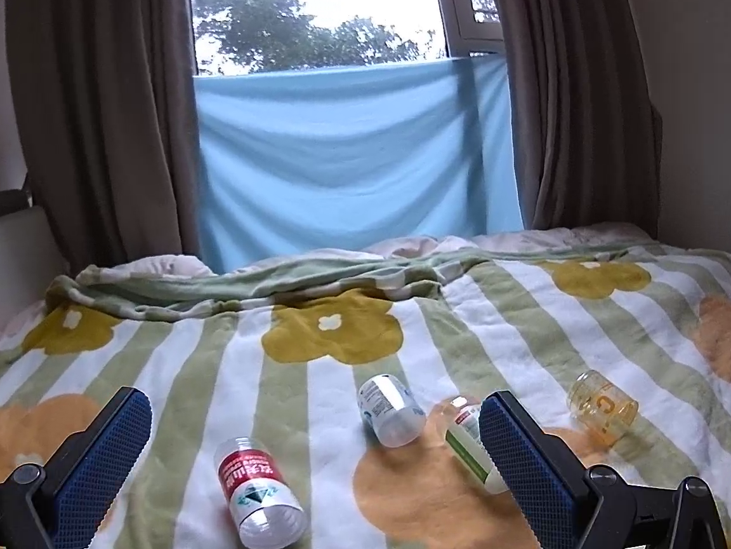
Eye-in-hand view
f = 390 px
If this shot were displayed unmirrored, unlike a selfie preview, is the red-labelled cup @ x=261, y=494 on the right or left of the blue-and-white cup @ x=390, y=412?
left
Scanning this image left to right, as in English, would you reach the yellow cup @ x=603, y=406 before or after the centre?
after
Which way would you flick the red-labelled cup @ x=261, y=494, right or left from the camera's view, to widen its gap to the yellow cup @ x=603, y=406?
left
